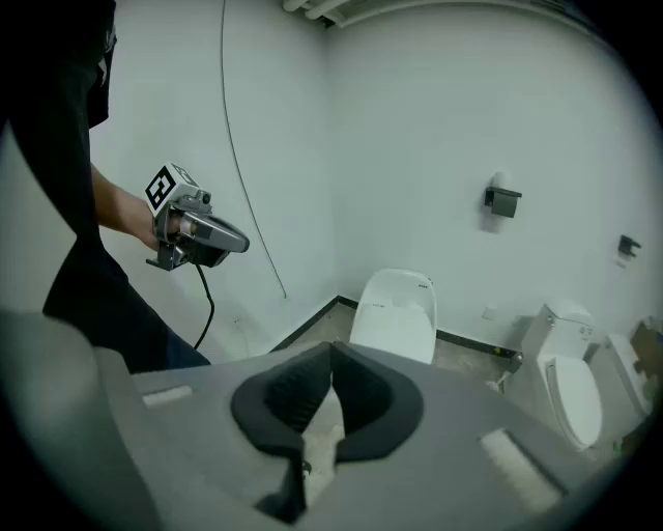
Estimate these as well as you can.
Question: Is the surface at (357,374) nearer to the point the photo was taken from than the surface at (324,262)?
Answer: yes

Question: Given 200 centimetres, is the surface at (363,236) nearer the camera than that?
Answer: yes

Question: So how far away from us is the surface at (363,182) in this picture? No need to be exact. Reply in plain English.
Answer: Somewhere near 105 centimetres.

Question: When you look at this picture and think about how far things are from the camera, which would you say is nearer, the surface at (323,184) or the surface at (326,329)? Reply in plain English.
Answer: The surface at (323,184) is closer to the camera.

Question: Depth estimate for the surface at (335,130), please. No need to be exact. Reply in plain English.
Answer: Roughly 100 centimetres from the viewpoint.

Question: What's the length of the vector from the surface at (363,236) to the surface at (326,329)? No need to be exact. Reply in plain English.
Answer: Around 84 centimetres.

